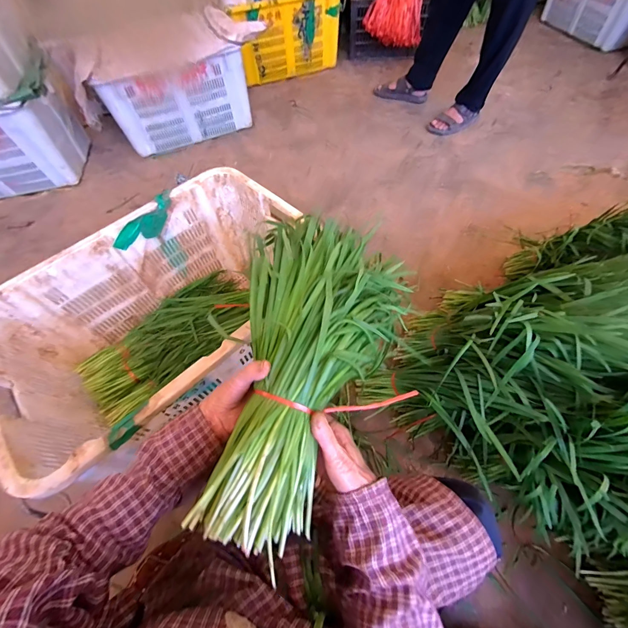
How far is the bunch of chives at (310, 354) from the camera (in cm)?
36.8
